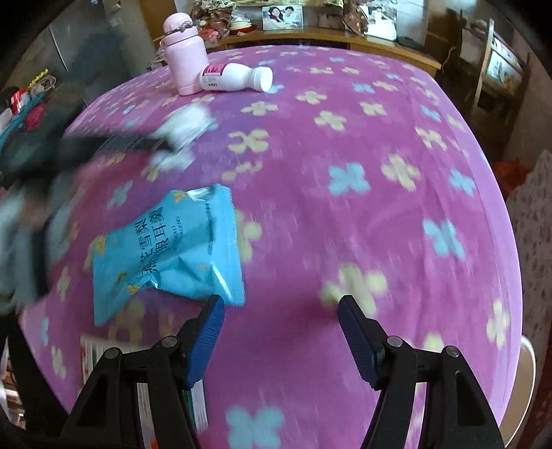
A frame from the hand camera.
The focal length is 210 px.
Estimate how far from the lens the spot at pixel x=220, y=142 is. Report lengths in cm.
Approximately 20.0 cm.
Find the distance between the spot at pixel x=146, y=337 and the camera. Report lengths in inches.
Close to 4.8 in.
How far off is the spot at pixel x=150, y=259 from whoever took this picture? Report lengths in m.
It's 0.123 m away.
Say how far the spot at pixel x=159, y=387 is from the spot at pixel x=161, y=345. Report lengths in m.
About 0.023 m.
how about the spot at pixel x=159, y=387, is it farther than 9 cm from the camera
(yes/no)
No.
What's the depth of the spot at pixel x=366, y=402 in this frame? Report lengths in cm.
Maybe 9.5 cm.
